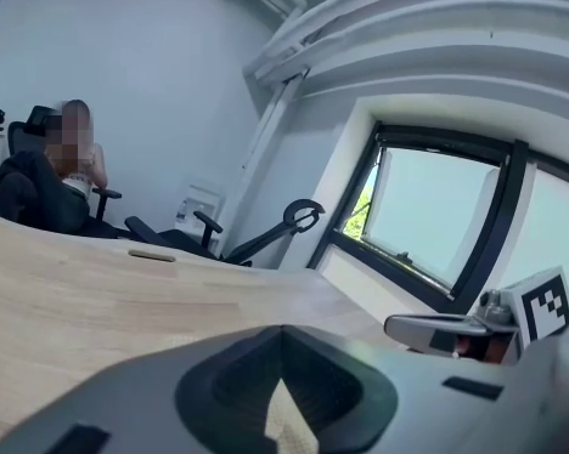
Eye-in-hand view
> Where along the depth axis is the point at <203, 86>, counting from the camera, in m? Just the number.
1.35
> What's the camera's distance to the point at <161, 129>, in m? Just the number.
1.29
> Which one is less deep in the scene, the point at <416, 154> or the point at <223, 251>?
point at <416, 154>
